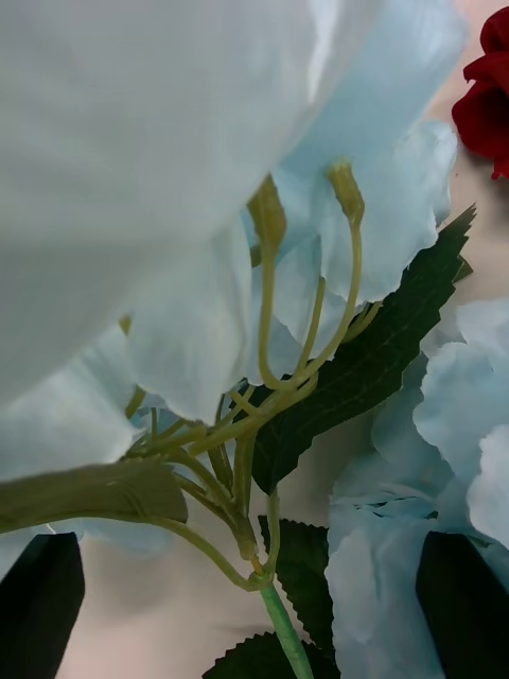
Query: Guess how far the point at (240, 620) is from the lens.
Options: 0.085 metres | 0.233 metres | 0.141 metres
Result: 0.141 metres
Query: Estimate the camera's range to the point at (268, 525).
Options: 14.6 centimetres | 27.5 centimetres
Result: 14.6 centimetres
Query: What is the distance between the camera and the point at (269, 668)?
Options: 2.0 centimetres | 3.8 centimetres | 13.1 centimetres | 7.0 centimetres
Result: 13.1 centimetres
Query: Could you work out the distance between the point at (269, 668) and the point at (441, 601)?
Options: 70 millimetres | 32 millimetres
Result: 70 millimetres
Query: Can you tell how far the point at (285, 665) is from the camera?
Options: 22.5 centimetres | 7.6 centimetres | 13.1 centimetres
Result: 13.1 centimetres
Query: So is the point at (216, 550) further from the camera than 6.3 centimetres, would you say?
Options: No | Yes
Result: Yes
